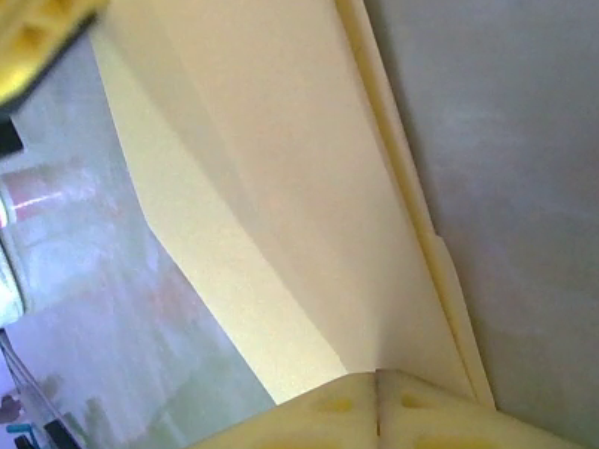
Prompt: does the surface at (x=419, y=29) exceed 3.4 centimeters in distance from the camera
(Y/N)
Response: Y

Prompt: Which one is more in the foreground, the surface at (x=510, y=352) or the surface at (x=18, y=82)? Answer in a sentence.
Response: The surface at (x=510, y=352) is the nearer one.

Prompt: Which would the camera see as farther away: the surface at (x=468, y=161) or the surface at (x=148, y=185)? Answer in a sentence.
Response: The surface at (x=148, y=185) lies farther out.

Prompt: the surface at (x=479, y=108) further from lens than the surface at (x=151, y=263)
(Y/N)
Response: N

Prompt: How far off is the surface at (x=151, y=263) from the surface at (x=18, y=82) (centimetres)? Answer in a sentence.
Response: The distance is about 6.1 centimeters.

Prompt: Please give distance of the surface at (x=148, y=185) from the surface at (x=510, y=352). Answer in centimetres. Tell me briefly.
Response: Roughly 10.4 centimeters in a straight line.

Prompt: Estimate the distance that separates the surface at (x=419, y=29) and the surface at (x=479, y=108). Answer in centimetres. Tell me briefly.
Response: Approximately 1.2 centimeters.

